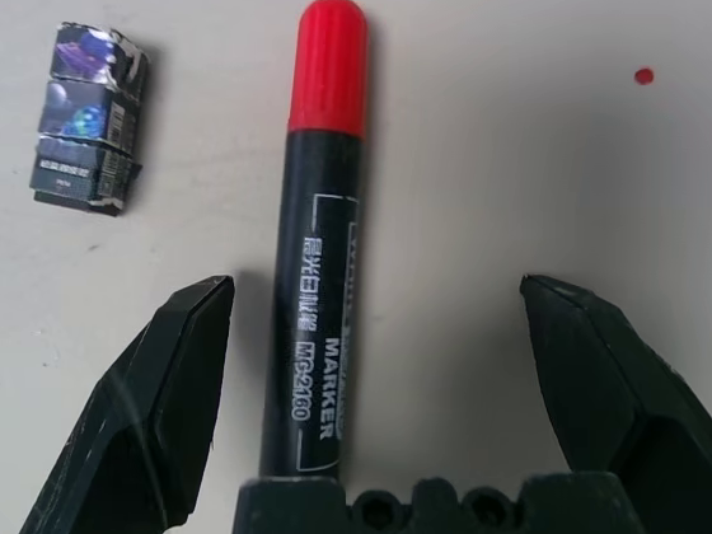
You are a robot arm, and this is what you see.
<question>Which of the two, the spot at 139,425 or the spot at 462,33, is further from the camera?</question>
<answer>The spot at 462,33</answer>
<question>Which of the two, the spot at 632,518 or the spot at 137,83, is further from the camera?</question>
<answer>The spot at 137,83</answer>
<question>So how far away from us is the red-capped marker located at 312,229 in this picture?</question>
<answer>111 millimeters</answer>
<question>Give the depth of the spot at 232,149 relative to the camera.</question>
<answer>126 millimeters</answer>
